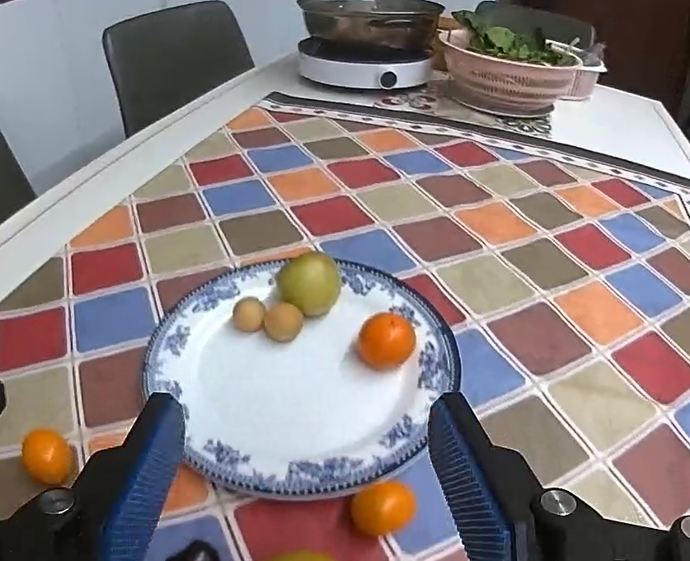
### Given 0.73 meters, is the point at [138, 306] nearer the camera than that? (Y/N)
Y

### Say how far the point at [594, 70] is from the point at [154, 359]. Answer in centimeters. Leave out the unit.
93.2

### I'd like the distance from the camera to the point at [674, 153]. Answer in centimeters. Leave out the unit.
74.0

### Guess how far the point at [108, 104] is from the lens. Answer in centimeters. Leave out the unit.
120.7

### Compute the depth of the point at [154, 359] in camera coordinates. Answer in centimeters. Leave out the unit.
33.9

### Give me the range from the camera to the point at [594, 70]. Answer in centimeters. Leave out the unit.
85.0

